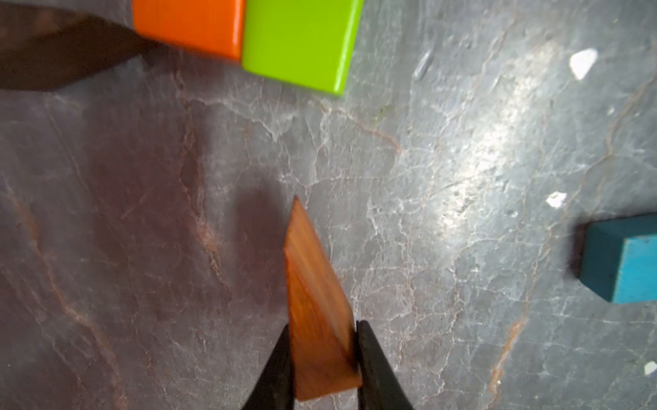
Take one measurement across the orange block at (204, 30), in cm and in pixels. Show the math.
Real span ~ 3.0 cm
Edge pixels: (135, 30), (242, 30)
Apparent span = 242 - 135 = 107 px
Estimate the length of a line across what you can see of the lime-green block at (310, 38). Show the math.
Real span ~ 2.9 cm
Edge pixels: (243, 25), (352, 47)
Apparent span = sqrt((352 - 243)**2 + (47 - 25)**2) = 111 px
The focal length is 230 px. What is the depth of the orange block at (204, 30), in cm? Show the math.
Depth = focal length * real span / apparent span = 230 * 3.0 / 107 = 6.4 cm
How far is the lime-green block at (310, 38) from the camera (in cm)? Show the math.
Depth = focal length * real span / apparent span = 230 * 2.9 / 111 = 6.0 cm
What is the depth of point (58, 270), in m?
0.135
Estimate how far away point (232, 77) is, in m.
0.092
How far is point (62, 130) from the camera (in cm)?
10.6
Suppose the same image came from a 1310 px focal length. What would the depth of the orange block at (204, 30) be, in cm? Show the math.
Depth = focal length * real span / apparent span = 1310 * 3.0 / 107 = 36.7 cm
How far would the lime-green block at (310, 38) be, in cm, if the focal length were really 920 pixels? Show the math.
Depth = focal length * real span / apparent span = 920 * 2.9 / 111 = 24.0 cm
